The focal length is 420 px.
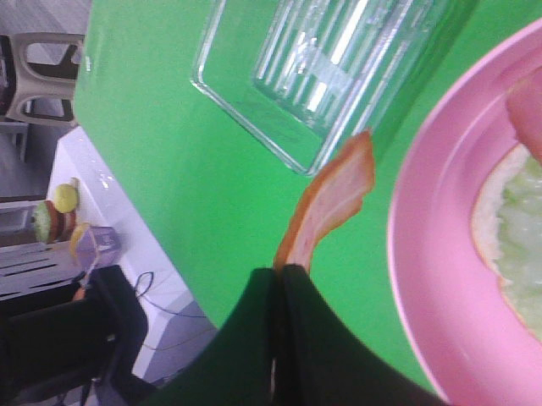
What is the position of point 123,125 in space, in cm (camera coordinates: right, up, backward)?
(-17.0, 7.2, -49.0)

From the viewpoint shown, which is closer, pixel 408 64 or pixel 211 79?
pixel 408 64

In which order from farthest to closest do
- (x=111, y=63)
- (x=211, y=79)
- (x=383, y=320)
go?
1. (x=111, y=63)
2. (x=211, y=79)
3. (x=383, y=320)

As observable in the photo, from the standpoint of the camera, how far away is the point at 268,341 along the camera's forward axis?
81 mm

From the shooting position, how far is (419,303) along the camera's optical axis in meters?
0.217

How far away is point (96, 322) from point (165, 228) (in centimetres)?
13.1

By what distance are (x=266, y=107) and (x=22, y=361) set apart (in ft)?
1.092

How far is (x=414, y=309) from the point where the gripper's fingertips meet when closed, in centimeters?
12.3

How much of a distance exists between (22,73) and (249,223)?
174.2 cm

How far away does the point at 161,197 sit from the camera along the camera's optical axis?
440 mm

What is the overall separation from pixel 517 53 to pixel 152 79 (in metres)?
0.349

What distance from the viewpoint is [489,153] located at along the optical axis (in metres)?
0.194

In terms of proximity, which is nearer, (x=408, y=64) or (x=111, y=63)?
(x=408, y=64)

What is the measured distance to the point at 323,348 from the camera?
77 mm

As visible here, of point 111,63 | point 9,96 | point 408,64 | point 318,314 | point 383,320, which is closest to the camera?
point 318,314

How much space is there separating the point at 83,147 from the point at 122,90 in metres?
0.817

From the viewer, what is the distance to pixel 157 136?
43.8 centimetres

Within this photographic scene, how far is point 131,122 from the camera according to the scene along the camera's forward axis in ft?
1.563

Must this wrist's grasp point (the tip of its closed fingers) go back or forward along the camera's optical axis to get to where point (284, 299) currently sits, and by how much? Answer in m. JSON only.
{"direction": "back", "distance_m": 0.020}

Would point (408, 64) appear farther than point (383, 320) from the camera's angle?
No

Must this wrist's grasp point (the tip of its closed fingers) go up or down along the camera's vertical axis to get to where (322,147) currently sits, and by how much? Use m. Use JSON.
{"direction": "up", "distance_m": 0.053}

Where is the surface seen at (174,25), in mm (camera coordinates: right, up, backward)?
(-91, 154, -404)

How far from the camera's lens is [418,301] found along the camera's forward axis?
217 millimetres

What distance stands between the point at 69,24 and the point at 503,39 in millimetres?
2625

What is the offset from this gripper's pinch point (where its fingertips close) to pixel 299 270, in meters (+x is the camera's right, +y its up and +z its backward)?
(0.007, 0.009, 0.006)

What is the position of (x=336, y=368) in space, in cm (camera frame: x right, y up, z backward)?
(1.1, -3.0, -7.0)

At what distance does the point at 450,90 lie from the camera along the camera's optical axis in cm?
19.3
